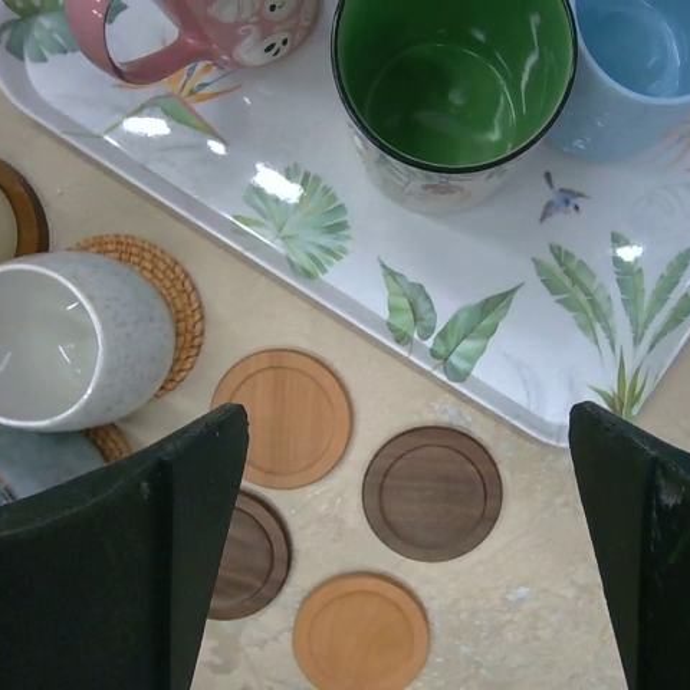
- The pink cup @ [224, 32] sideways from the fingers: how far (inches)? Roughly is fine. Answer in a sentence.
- The left/right displacement of the pink cup @ [224, 32] relative to the tool tip is 4 inches left.
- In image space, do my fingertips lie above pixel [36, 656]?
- Yes.
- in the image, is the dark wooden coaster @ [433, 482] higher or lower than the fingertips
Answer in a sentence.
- In the image, the dark wooden coaster @ [433, 482] appears lower than the fingertips.
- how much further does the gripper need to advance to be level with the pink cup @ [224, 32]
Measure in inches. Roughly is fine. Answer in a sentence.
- The approach-axis offset between the TCP and the pink cup @ [224, 32] is 9 inches.
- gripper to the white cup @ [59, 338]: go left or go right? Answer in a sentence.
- The side of the gripper that the white cup @ [59, 338] is on is the left.
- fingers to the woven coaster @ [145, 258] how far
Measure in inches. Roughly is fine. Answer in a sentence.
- The Euclidean distance from the gripper fingertips to the woven coaster @ [145, 258] is 11 inches.
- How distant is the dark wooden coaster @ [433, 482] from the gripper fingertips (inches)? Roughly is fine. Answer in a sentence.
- The distance separating the dark wooden coaster @ [433, 482] from the fingertips is 9 inches.
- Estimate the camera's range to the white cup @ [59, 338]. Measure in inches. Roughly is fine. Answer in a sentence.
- In this image, the depth of the white cup @ [59, 338] is roughly 13 inches.
